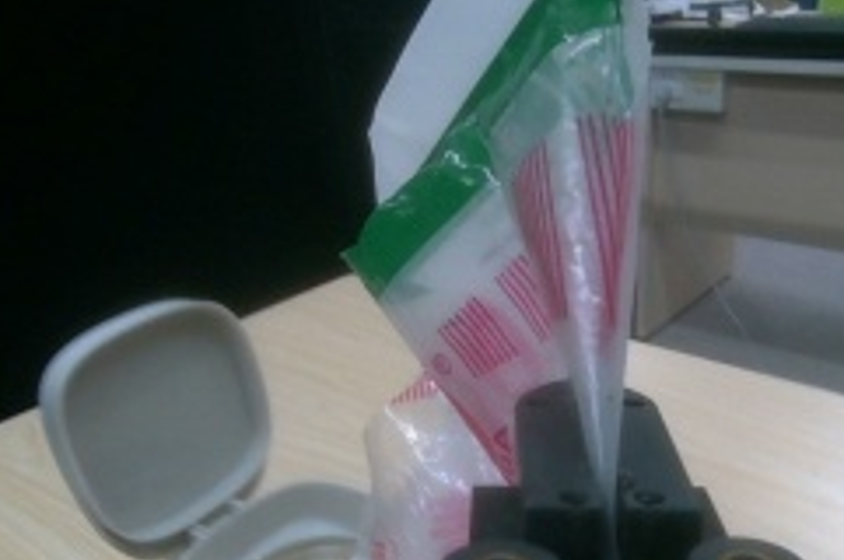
The scene depth at the lid is 9.8 inches.
The width of the lid is 3.0 inches.
